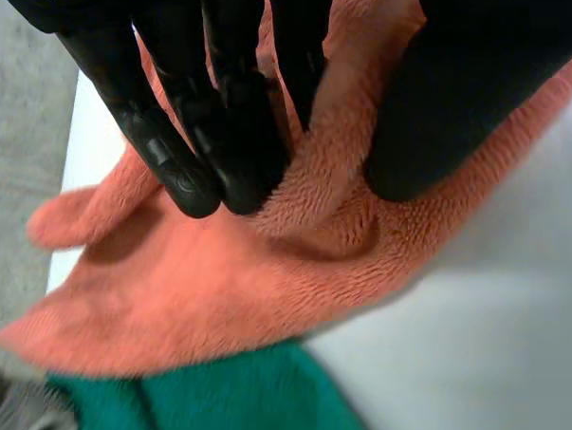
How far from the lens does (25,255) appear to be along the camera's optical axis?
46.3 centimetres

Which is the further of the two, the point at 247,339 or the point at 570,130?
the point at 247,339

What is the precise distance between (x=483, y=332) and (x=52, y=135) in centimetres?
56.9

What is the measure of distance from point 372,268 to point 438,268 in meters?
0.02

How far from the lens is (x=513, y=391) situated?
10.5 centimetres

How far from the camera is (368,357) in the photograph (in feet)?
0.43

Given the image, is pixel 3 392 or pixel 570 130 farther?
pixel 3 392

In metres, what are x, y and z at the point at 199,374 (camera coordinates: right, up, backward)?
(-0.038, -0.071, -0.163)

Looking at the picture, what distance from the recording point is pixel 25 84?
497 millimetres

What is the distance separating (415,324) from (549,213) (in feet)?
0.17

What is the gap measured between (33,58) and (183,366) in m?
0.54

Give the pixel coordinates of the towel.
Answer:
(202,290)

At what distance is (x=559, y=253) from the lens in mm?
105

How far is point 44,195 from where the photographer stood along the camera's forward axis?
490mm

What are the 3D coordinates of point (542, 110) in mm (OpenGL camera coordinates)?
(74, 30, -107)

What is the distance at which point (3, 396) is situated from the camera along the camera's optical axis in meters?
0.21

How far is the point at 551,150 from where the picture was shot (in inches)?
4.35

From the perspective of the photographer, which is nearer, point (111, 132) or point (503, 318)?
point (503, 318)
